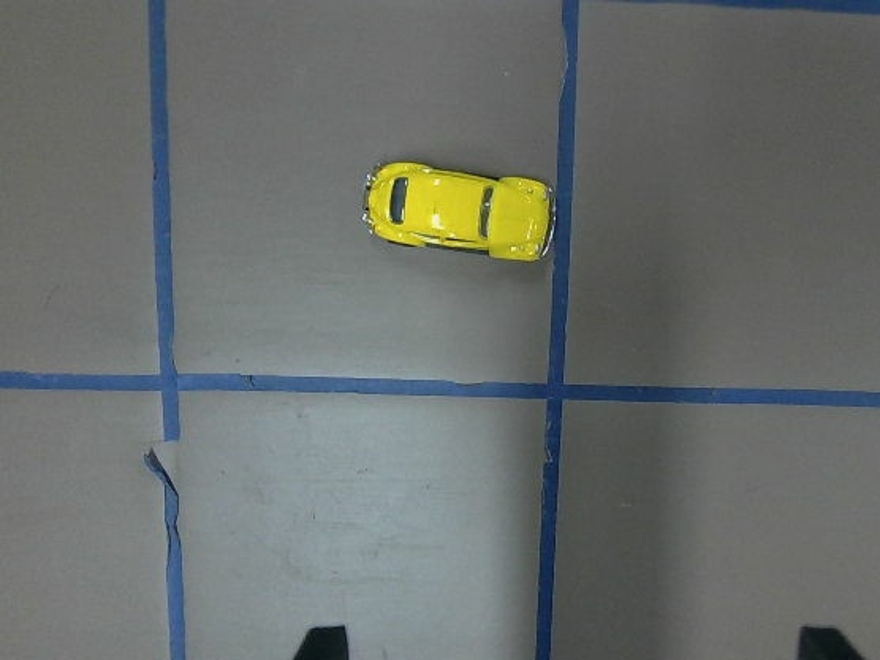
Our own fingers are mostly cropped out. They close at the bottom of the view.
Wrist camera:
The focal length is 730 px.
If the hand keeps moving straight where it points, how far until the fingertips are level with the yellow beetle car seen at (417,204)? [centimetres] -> The approach-axis offset between the TCP and the yellow beetle car seen at (417,204) is 27.3 centimetres.
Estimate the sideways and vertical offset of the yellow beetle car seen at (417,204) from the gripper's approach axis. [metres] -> Aligning the claw with the yellow beetle car seen at (417,204) in the gripper's own frame takes 0.068 metres left and 0.129 metres up.
